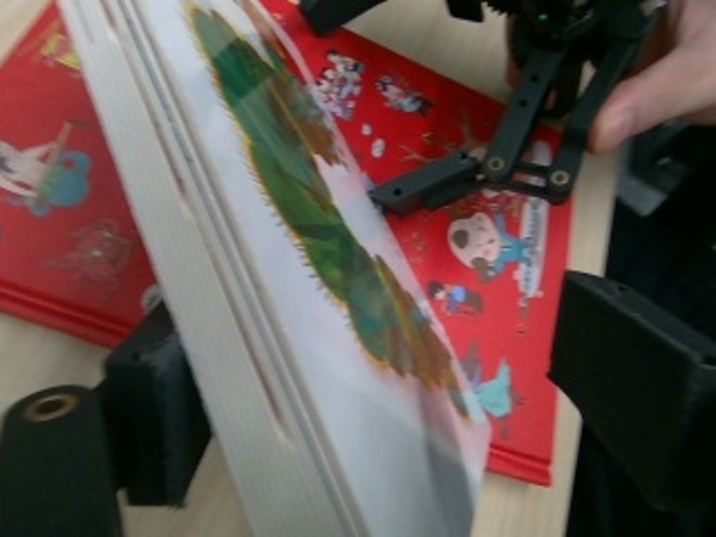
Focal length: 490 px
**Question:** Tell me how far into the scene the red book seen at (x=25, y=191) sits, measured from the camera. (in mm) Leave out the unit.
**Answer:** 161

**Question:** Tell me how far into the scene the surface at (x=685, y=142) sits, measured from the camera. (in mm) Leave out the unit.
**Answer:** 1337

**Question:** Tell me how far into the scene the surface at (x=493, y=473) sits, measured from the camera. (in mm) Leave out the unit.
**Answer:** 191

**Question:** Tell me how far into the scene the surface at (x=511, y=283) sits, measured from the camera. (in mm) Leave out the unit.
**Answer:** 213

